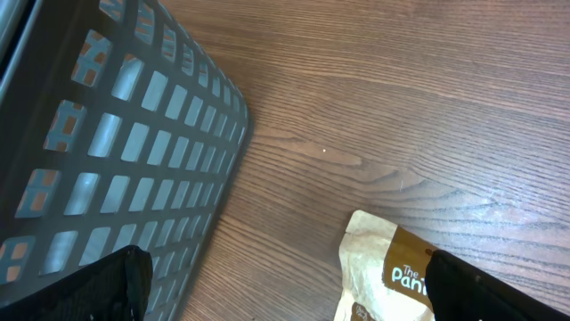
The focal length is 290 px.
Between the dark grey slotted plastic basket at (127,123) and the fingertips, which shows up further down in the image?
The fingertips.
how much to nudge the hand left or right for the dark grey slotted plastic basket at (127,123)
Left 9.6 centimeters.
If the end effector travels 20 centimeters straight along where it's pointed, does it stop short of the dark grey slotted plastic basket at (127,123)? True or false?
False.
